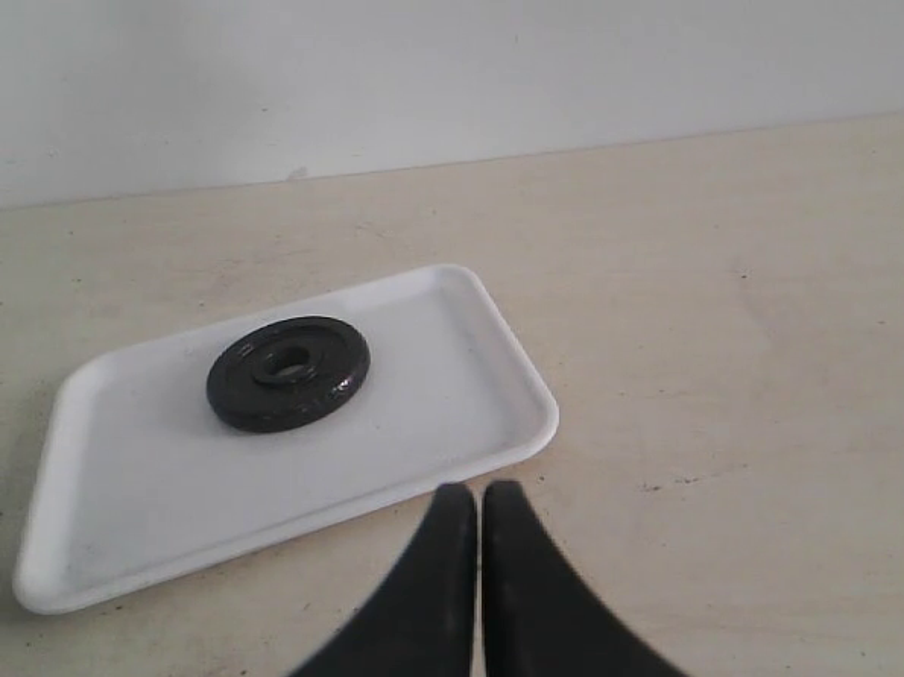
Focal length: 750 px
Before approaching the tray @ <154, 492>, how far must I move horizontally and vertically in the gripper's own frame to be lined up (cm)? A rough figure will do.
Left: 16 cm; down: 14 cm.
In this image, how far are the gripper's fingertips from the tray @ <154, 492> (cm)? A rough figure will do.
31 cm.
